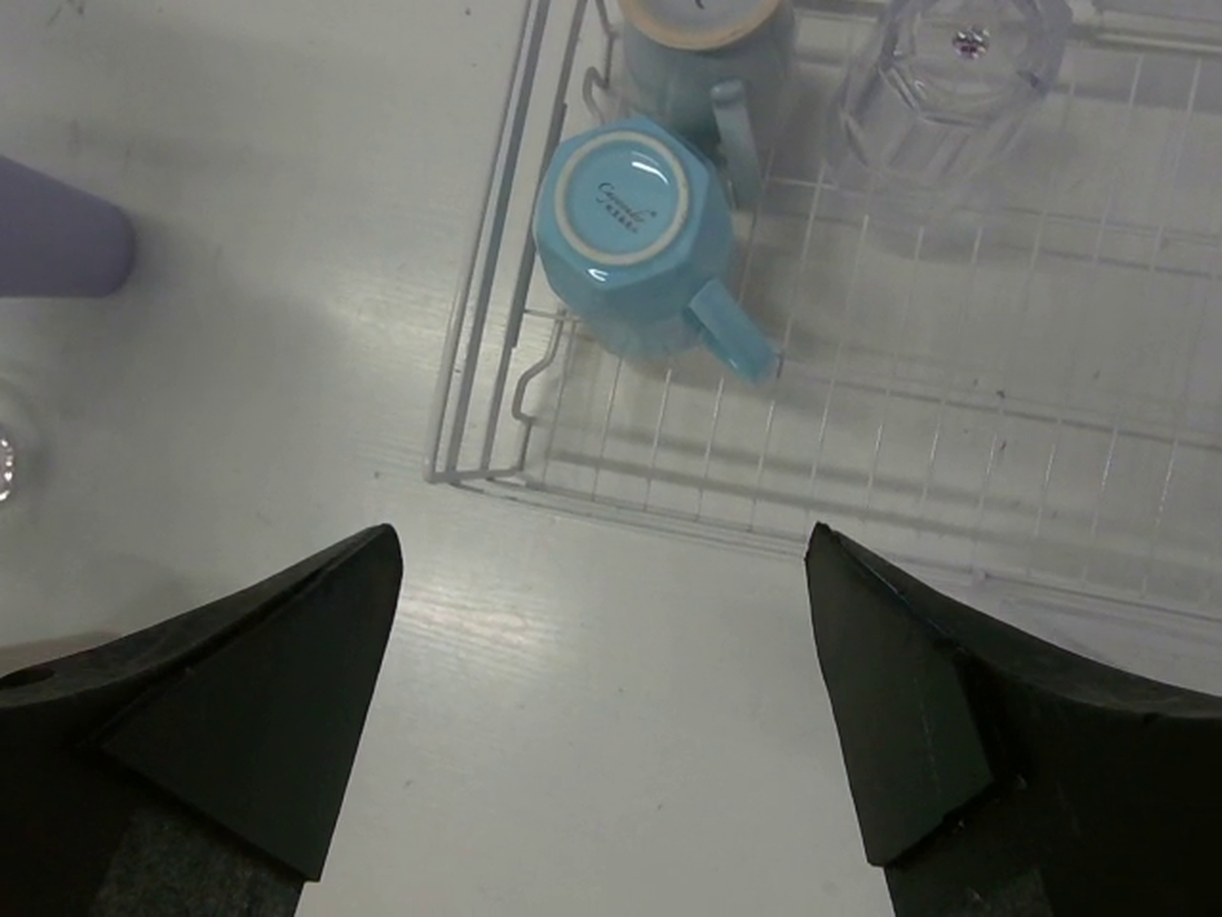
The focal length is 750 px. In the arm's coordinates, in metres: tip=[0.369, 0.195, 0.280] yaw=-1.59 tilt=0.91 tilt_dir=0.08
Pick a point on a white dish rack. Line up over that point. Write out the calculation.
White dish rack: at (917, 383)
Where the gripper would land: (684, 500)
Offset right in the image ≈ 0.124 m
Offset up in the image ≈ 0.064 m
Image right, in the arm's axes = (cos(yaw), sin(yaw)) = (cos(-1.59), sin(-1.59)) = (-0.019, -1.000)
Image up, in the arm's axes = (-sin(yaw), cos(yaw)) = (1.000, -0.019)
Move = offset right · image right + offset up · image up = 0.124 · (-0.019, -1.000) + 0.064 · (1.000, -0.019) = (0.062, -0.125) m
Goal = tip + move = (0.369, 0.195) + (0.062, -0.125) = (0.431, 0.070) m
Length of the move = √(0.062² + (-0.125)²) = 0.140 m
Lined up before the move (within 0.02 m)? 0.140 ≥ 0.02, so no
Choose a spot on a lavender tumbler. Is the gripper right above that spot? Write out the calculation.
Lavender tumbler: at (58, 230)
Where the gripper would land: (684, 500)
Offset right in the image ≈ -0.350 m
Offset up in the image ≈ 0.151 m
Image right, in the arm's axes = (cos(yaw), sin(yaw)) = (cos(-1.59), sin(-1.59)) = (-0.019, -1.000)
Image up, in the arm's axes = (-sin(yaw), cos(yaw)) = (1.000, -0.019)
Move = offset right · image right + offset up · image up = -0.350 · (-0.019, -1.000) + 0.151 · (1.000, -0.019) = (0.158, 0.347) m
Goal = tip + move = (0.369, 0.195) + (0.158, 0.347) = (0.527, 0.542) m
Length of the move = √(0.158² + 0.347²) = 0.381 m
Lined up (within 0.02 m)? 0.381 ≥ 0.02, so no
